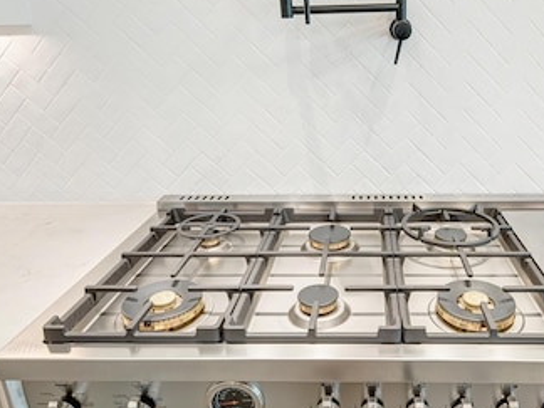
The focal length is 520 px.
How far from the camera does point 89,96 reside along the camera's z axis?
4.33 ft

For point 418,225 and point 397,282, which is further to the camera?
point 418,225

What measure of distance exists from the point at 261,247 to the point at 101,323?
311mm

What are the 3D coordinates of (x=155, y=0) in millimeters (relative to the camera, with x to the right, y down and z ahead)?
(-258, -465, 1217)

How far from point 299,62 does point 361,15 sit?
0.59ft

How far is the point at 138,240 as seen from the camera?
1.17m

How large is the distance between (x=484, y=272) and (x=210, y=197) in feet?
2.28

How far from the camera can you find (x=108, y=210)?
4.47 ft

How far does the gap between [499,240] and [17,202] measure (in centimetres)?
120

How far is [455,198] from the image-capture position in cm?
121

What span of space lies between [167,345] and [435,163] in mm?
755

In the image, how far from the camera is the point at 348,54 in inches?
46.5

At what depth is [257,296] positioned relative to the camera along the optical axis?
92cm

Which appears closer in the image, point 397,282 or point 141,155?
point 397,282

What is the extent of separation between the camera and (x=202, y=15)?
3.96 feet

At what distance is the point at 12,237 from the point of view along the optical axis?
1.25 m

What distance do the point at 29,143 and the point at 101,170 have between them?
18cm

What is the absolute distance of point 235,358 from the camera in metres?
0.75

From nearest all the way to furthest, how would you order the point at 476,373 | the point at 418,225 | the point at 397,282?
the point at 476,373, the point at 397,282, the point at 418,225

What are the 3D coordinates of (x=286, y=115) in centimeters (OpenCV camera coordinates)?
(4, -22, 125)

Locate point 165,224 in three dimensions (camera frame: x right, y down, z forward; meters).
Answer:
(-0.23, 0.04, 1.23)

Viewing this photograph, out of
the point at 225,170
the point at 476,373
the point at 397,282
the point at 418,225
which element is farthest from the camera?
the point at 225,170
